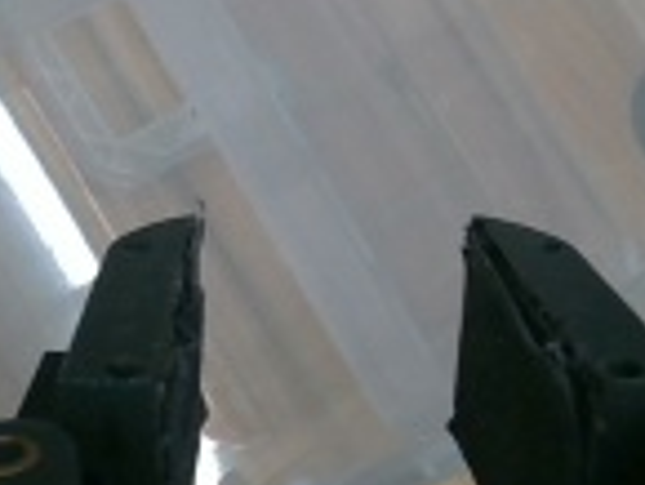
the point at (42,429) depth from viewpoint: 7.4 centimetres
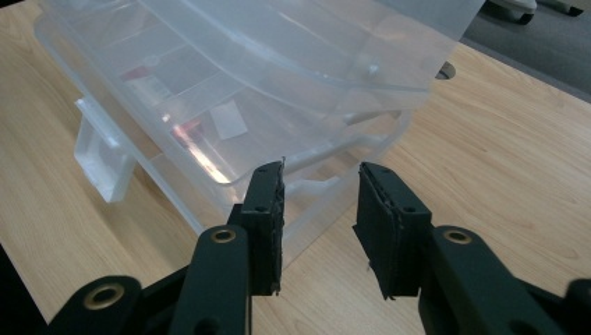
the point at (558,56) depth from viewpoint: 153.7 centimetres
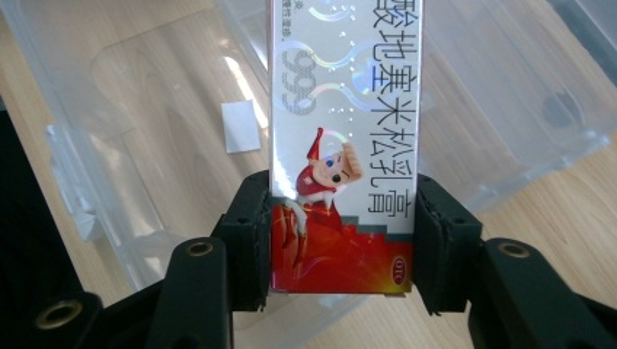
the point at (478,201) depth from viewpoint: 32.4 centimetres
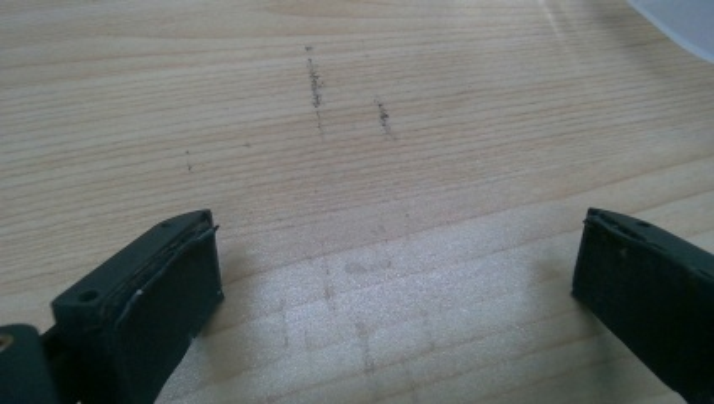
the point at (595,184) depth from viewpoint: 11.1 centimetres
